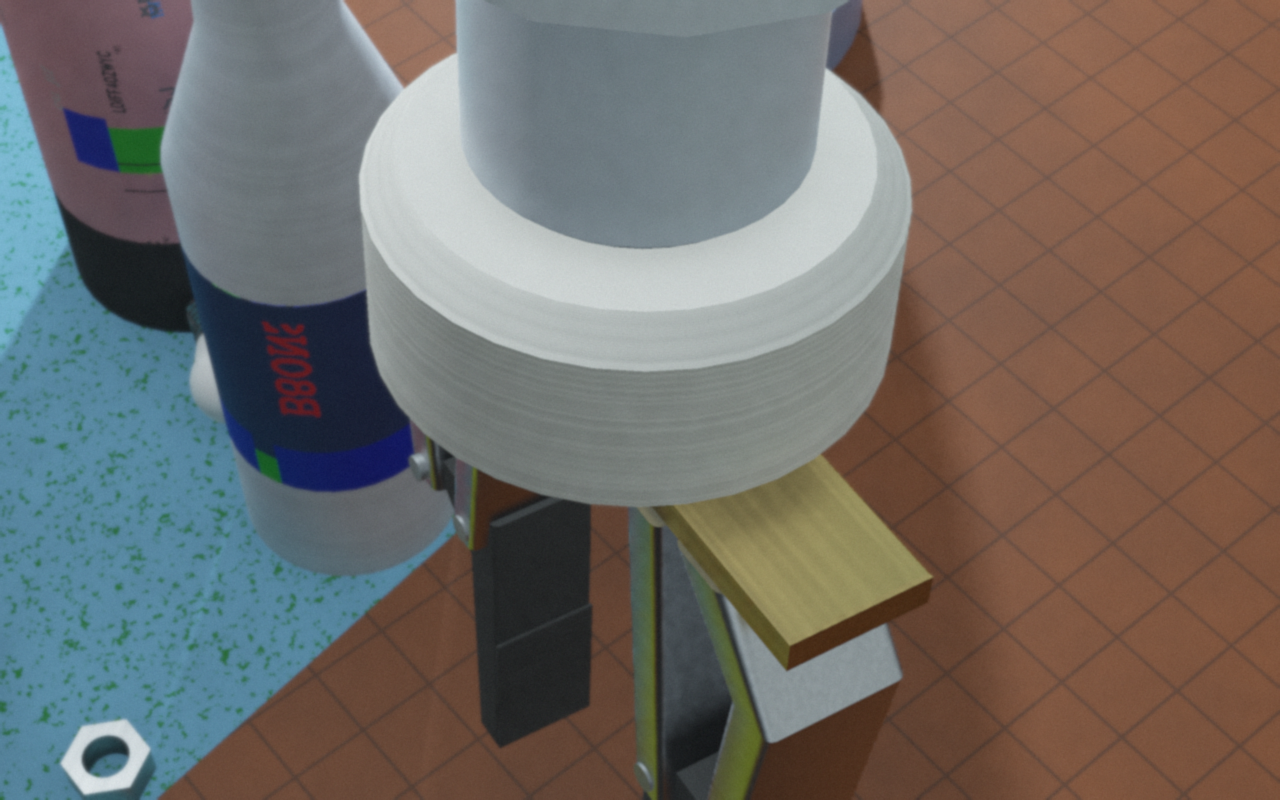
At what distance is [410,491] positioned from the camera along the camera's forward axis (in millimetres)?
589

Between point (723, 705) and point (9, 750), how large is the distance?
1.035 feet

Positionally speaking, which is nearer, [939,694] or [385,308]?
[385,308]

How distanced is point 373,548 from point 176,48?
140 mm

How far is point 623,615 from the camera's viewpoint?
0.601 meters

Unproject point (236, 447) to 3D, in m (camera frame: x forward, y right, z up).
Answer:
(0.583, -0.105, -0.012)

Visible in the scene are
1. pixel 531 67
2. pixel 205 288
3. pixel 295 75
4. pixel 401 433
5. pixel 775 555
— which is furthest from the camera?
pixel 401 433

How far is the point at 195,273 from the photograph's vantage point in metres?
0.526

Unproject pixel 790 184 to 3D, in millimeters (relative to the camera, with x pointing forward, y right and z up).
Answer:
(267, 18, 26)

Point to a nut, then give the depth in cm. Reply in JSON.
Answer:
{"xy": [102, 746], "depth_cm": 57.1}

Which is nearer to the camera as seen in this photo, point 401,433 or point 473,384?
point 473,384

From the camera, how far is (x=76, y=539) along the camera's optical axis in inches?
24.23

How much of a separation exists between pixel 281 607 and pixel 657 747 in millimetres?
303

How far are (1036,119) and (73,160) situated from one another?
29.9 centimetres

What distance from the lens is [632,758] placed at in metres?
0.575

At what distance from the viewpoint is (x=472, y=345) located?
0.864 feet

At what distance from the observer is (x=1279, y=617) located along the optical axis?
600 mm

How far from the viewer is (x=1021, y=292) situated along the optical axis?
669mm
